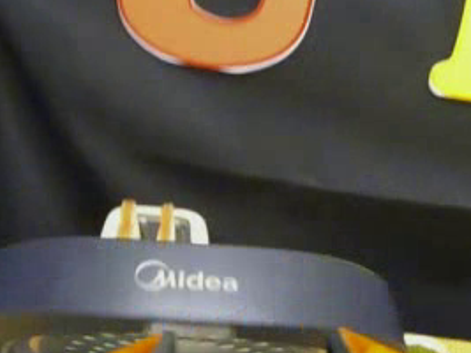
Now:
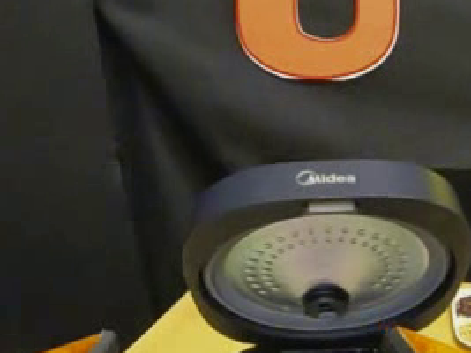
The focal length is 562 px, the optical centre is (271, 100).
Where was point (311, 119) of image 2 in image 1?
[188, 112]
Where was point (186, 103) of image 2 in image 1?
[42, 76]
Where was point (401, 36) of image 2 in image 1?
[312, 28]
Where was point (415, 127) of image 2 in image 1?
[311, 139]
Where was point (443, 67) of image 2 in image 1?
[357, 73]
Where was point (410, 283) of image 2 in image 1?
out of view
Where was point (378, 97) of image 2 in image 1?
[272, 98]
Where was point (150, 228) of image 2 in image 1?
out of view
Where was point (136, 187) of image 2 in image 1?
out of view
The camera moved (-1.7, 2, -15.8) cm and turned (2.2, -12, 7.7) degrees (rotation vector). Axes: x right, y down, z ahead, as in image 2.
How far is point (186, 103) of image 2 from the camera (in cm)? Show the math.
Same point in image 1: (42, 76)
Lens distortion: too large to triangulate
Depth ~ 100.1 cm
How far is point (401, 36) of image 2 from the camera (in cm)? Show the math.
Same point in image 1: (312, 28)
Lens distortion: too large to triangulate
Depth ~ 87.4 cm
